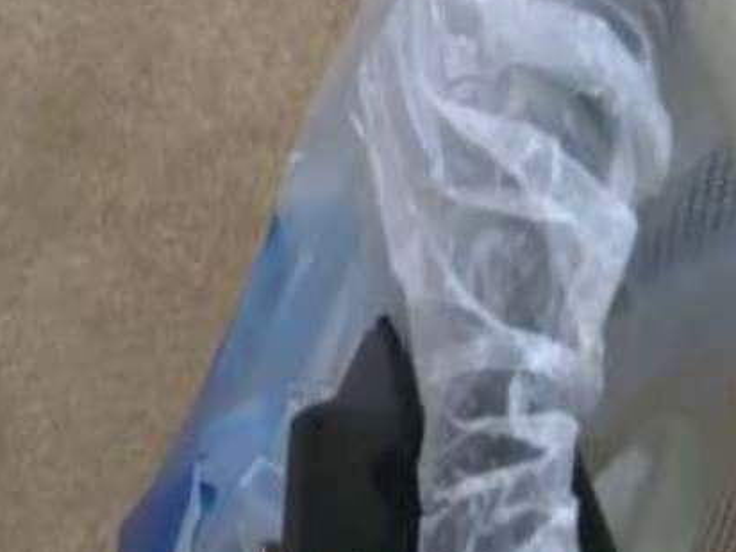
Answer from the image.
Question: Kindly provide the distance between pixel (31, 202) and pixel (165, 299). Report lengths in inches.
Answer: 3.4

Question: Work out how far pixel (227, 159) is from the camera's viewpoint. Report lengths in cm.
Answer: 52.8

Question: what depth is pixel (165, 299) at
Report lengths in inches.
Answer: 18.8

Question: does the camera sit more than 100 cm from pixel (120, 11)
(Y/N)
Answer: N

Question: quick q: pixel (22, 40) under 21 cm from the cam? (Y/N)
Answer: N

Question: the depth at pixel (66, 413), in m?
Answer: 0.435

